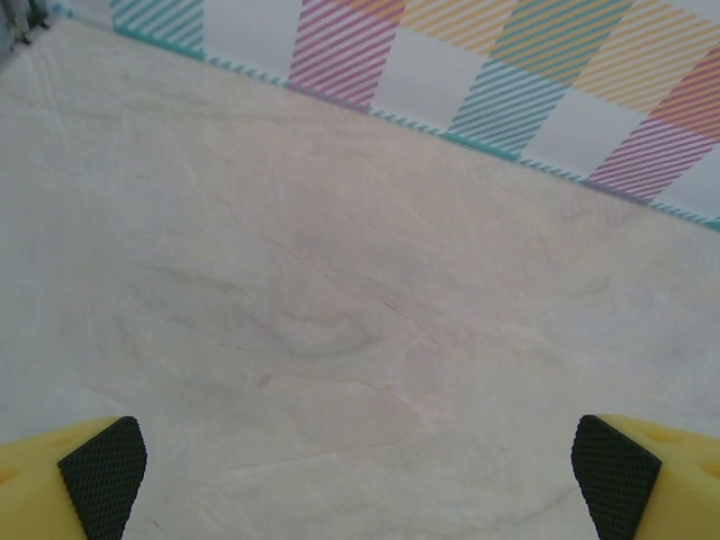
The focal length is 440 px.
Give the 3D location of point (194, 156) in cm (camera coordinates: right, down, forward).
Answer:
(-12.6, -9.0, 34.6)

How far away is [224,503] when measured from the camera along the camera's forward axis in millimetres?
225

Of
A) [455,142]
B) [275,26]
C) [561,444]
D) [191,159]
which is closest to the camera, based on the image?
[561,444]

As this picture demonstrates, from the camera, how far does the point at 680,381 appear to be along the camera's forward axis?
1.172ft

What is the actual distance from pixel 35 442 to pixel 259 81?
0.404 metres

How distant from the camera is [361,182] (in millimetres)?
382

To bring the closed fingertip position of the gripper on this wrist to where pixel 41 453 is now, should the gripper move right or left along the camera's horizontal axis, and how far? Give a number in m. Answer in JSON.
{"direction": "left", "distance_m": 0.053}

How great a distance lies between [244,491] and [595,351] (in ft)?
0.926

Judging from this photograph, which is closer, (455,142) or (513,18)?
(513,18)

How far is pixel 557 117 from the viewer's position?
44.0cm

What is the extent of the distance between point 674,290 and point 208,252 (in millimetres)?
425

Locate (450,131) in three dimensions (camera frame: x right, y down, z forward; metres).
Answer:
(0.103, -0.149, 0.468)

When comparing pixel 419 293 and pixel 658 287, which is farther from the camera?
pixel 658 287

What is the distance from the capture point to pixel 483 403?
0.976 feet

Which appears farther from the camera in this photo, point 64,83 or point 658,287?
point 658,287

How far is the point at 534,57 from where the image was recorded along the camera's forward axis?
1.298ft

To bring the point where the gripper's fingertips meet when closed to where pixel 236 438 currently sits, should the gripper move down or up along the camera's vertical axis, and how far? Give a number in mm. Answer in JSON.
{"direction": "down", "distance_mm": 57}

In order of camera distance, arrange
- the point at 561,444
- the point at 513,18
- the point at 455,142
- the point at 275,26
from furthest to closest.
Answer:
1. the point at 455,142
2. the point at 275,26
3. the point at 513,18
4. the point at 561,444

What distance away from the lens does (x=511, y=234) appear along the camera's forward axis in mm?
399

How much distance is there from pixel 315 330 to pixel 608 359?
23.7 centimetres

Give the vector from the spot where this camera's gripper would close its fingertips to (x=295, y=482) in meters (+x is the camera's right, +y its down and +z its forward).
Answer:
(-0.033, 0.080, 0.147)

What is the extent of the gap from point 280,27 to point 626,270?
0.394 m

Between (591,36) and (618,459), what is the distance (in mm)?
412

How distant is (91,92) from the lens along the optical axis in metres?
0.355

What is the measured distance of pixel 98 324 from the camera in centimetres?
25.7

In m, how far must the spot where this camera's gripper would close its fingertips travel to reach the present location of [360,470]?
0.178

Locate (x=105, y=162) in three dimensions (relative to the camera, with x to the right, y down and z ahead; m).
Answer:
(-0.182, -0.080, 0.320)
